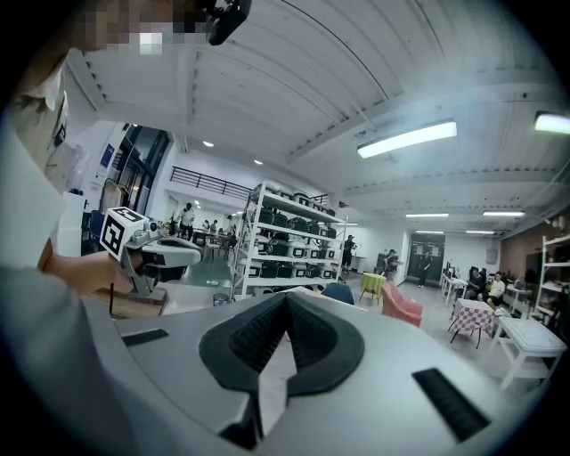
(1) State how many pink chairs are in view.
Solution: Just one
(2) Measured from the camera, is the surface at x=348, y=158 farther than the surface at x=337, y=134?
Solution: yes
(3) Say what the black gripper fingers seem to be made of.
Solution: Rubber or soft plastic
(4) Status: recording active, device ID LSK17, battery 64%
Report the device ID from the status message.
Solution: LSK17
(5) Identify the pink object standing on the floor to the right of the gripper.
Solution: It is a pink chair.
